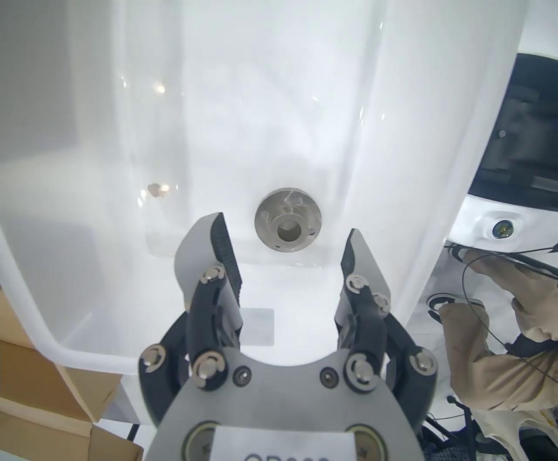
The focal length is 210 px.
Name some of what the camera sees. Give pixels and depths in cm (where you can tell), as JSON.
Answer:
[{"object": "clear plastic tray", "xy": [86, 357]}, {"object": "round grey flange", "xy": [287, 227], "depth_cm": 15.9}]

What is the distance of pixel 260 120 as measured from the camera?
14.1 centimetres

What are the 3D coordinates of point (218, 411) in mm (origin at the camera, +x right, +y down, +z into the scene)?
(-15, 48, 54)

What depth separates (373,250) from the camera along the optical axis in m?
0.190

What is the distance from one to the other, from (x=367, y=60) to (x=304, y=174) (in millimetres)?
82

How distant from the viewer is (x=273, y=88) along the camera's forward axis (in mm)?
133

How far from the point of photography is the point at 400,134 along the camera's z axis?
0.147 meters

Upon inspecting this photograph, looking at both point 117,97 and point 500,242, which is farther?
point 500,242

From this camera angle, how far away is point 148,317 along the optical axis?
0.219m

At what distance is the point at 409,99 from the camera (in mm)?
138

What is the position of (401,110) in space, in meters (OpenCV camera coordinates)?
(0.090, -0.085, 0.141)

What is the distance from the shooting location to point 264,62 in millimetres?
127

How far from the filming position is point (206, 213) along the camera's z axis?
16.9 cm

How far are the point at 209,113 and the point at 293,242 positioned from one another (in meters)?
0.109

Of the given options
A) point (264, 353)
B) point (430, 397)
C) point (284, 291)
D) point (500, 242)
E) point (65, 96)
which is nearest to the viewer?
point (430, 397)

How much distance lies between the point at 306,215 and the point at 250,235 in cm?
5.1

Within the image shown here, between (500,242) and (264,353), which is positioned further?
(500,242)

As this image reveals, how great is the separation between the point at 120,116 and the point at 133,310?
183 mm
